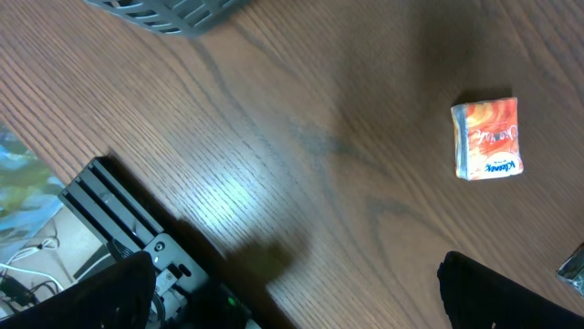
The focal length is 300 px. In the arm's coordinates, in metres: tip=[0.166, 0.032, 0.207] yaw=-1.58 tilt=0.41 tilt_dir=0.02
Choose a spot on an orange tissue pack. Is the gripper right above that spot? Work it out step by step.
Orange tissue pack: pixel (485, 119)
Going straight down, the gripper lands at: (295, 186)
Offset right in the image ≈ 0.174 m
Offset up in the image ≈ 0.069 m
Image right, in the arm's axes = (cos(yaw), sin(yaw)) = (cos(-1.58), sin(-1.58)) = (-0.009, -1.000)
Image up, in the arm's axes = (-sin(yaw), cos(yaw)) = (1.000, -0.009)
Move = offset right × image right + offset up × image up = 0.174 × (-0.009, -1.000) + 0.069 × (1.000, -0.009) = (0.067, -0.175) m
Goal = tip + move = (0.166, 0.032) + (0.067, -0.175) = (0.233, -0.143) m
Distance to move = √(0.067² + (-0.175)²) = 0.187 m
Lined up (within 0.02 m)? 0.187 ≥ 0.02, so no
